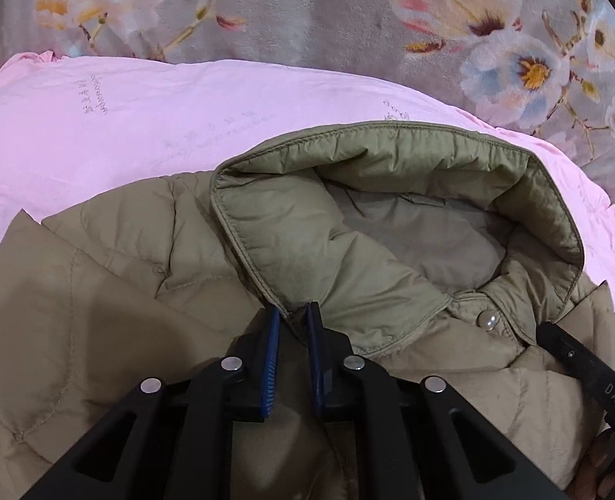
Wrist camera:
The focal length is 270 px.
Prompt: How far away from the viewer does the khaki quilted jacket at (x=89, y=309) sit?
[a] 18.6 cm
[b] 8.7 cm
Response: b

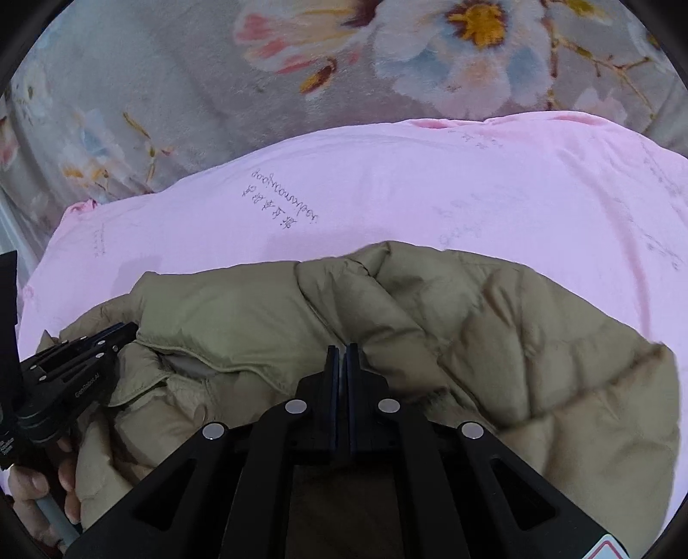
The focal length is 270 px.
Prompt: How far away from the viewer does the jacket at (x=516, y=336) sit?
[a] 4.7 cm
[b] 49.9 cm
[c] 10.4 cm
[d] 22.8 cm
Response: c

